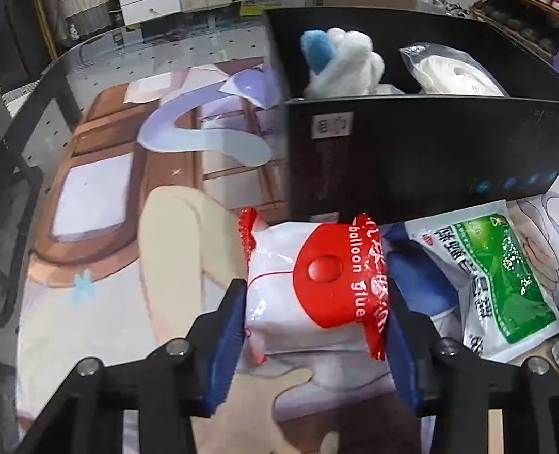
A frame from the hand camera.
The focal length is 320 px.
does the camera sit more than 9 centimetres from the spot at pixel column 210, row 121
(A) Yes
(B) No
A
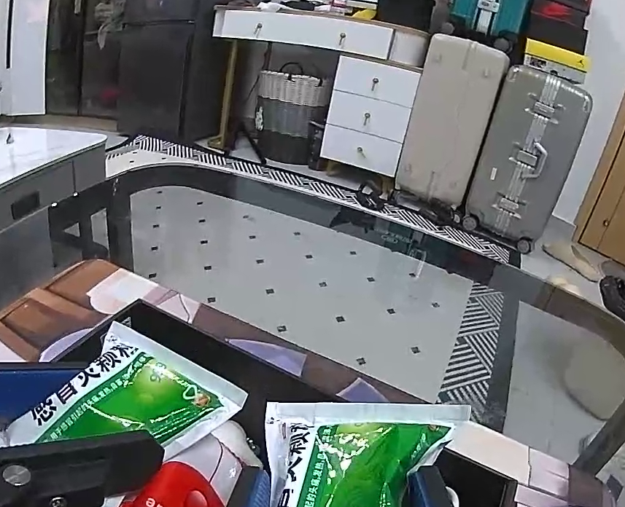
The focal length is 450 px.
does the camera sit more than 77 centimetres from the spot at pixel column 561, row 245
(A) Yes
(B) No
A
